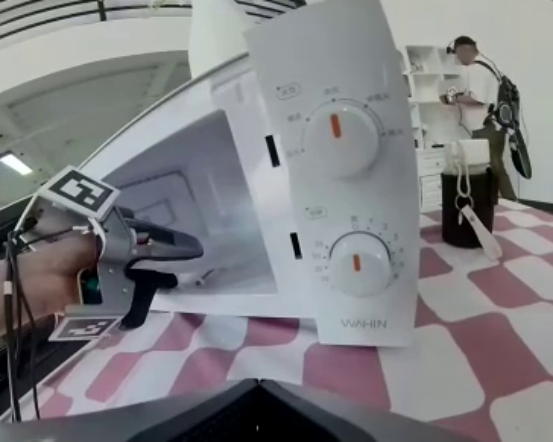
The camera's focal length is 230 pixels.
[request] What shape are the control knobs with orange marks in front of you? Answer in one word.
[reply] Round
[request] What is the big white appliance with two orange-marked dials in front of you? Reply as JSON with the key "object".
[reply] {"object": "microwave oven"}
[request] Report the depth value at the surface at x=266, y=322.
[reply] ~0.255 m
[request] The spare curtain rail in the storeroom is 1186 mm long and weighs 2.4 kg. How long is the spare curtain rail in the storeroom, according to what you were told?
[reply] 1186 mm long
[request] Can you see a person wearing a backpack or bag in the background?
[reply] Yes, a person with a dark bag on their back is standing in the background.
[request] Please compute the straight-line distance between the dark cup at x=464, y=217 and the surface at x=268, y=296.
[reply] ~0.304 m
